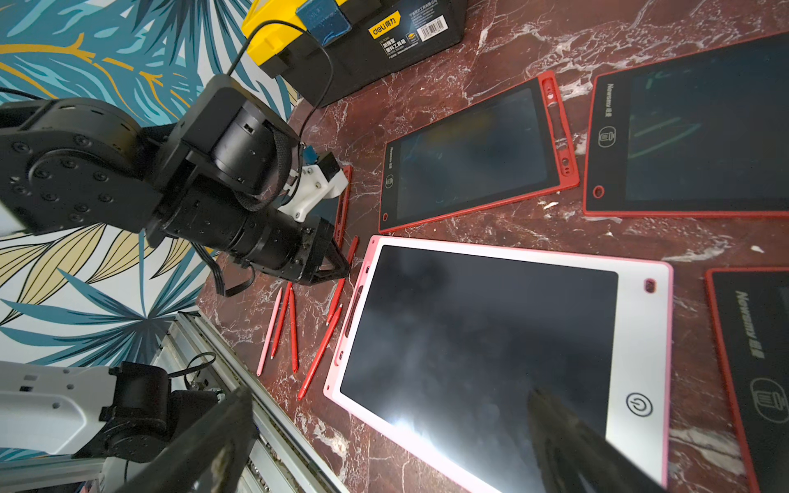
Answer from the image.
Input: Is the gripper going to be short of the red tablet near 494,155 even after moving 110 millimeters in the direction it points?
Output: Yes.
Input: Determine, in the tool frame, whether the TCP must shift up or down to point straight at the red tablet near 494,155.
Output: Up.
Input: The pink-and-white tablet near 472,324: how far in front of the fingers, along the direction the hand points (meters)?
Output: 0.136 meters.
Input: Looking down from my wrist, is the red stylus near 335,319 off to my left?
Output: Yes.
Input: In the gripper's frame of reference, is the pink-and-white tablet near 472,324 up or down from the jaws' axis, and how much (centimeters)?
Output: 9.0 centimeters down.
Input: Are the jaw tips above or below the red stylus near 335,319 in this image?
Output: Below.
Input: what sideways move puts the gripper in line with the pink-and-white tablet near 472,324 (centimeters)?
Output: 7.7 centimeters right.
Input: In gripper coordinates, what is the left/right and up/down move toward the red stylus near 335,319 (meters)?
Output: 0.069 meters left / 0.152 meters down.
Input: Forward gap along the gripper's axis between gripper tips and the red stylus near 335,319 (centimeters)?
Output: 21.3 centimeters.
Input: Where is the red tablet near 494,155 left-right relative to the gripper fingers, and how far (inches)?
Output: 4.6 inches right.
